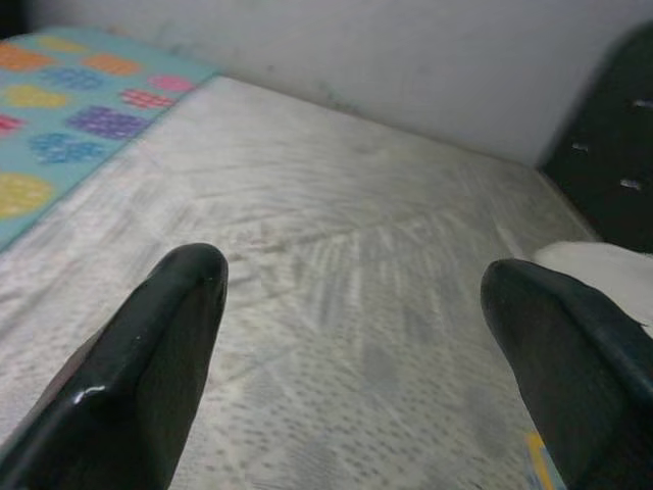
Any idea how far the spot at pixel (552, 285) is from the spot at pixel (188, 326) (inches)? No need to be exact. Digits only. 3
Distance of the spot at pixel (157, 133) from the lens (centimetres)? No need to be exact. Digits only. 94
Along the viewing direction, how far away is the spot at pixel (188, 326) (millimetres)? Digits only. 77
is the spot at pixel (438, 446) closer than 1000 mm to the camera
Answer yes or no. yes
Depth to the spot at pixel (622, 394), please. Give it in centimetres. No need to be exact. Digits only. 6
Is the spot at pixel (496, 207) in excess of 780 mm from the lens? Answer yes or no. yes
